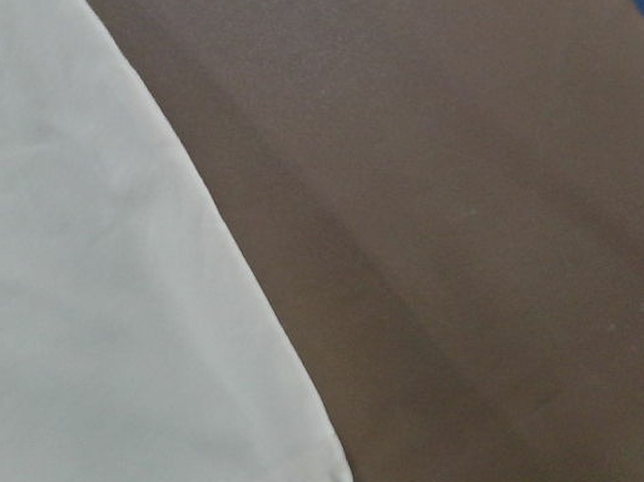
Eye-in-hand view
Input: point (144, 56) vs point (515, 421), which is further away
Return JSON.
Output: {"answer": "point (144, 56)"}
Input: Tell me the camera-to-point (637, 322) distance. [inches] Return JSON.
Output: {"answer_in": 7.1}
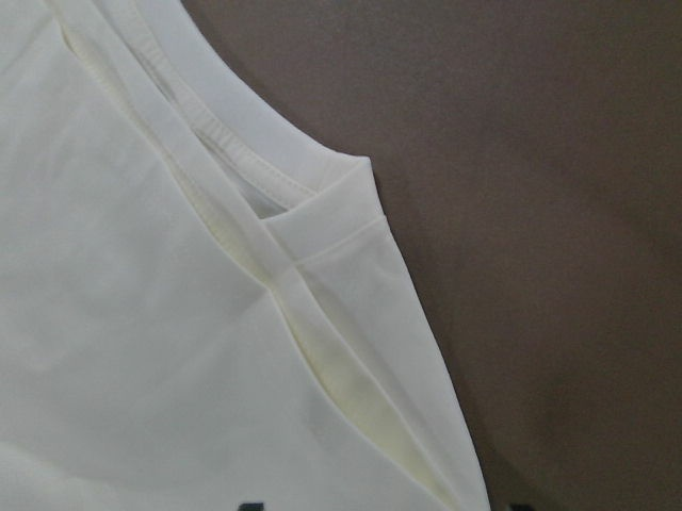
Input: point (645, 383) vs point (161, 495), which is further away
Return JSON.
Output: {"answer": "point (161, 495)"}
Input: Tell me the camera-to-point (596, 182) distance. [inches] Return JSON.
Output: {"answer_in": 6.5}
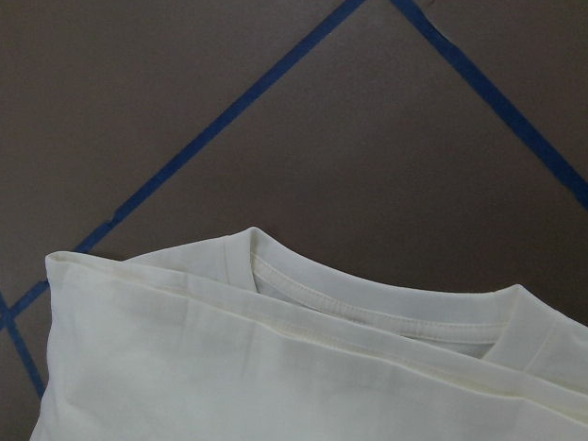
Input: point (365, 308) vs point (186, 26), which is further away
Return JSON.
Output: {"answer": "point (186, 26)"}
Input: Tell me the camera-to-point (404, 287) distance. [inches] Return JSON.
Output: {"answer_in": 10.5}
